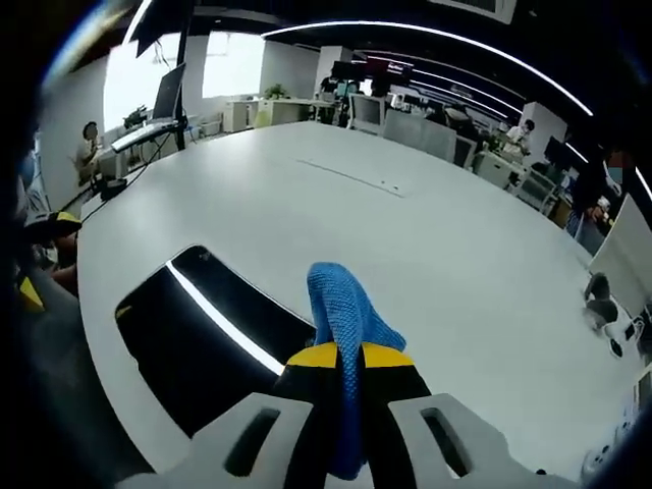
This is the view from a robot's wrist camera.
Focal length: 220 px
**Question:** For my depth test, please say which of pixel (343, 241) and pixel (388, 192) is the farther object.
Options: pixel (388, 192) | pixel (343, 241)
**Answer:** pixel (388, 192)

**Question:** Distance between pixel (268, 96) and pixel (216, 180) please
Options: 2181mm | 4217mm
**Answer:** 4217mm

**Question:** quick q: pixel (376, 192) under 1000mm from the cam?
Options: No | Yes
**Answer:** Yes

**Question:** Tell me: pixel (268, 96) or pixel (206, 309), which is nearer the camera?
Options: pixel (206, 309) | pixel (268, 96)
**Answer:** pixel (206, 309)

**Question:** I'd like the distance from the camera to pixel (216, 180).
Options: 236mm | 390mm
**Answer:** 390mm

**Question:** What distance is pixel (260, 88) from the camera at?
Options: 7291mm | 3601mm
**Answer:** 3601mm

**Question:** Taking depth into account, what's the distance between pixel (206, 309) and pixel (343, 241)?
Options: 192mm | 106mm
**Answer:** 192mm

